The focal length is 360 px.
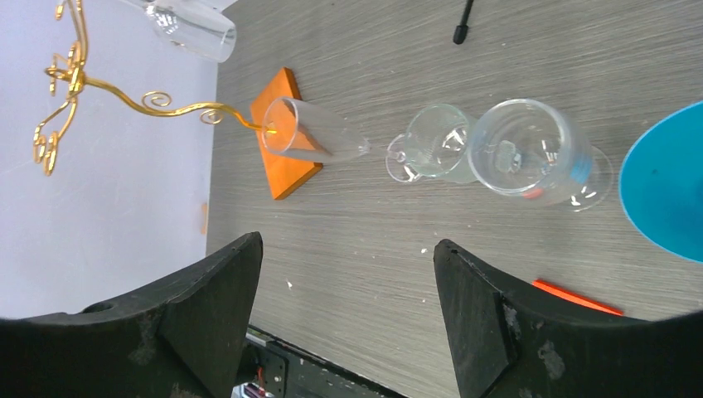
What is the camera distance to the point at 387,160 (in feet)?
1.648

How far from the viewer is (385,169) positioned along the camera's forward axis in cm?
50.4

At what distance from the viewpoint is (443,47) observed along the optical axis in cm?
45.2

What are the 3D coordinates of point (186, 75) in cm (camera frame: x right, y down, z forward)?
(-41.4, -31.1, 88.6)

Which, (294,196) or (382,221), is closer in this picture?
(382,221)

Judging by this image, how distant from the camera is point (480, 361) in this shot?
9.4 centimetres

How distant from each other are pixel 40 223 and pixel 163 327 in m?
0.828

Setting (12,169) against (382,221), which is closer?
(382,221)

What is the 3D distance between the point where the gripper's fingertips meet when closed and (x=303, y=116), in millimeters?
191

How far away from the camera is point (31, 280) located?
0.672 m

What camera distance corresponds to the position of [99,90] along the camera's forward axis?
74.6 cm

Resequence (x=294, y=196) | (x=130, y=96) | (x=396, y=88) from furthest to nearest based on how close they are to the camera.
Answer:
(x=130, y=96), (x=294, y=196), (x=396, y=88)

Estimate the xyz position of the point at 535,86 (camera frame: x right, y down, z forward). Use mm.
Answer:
(193, -121, 378)

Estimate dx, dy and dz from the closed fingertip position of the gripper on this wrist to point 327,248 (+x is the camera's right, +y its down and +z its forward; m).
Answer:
(-0.038, 0.060, 0.424)

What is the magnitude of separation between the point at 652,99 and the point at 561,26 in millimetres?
114

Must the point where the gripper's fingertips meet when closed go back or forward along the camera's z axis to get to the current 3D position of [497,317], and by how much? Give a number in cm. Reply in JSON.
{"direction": "back", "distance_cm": 6.6}

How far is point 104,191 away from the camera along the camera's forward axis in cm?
75.7

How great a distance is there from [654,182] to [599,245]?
116 millimetres

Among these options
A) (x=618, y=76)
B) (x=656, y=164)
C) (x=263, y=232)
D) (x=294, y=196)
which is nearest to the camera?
(x=656, y=164)

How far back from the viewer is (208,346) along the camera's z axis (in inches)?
3.73

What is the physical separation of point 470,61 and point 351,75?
19.6cm

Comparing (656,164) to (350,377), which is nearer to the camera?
(656,164)

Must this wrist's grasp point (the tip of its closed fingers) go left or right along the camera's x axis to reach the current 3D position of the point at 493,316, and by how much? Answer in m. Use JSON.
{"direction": "right", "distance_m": 0.037}

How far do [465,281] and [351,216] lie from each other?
438 mm

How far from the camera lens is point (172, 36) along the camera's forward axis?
43.8cm

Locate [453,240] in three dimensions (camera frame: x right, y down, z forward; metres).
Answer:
(0.121, 0.048, 0.431)

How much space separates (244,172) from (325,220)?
0.863ft
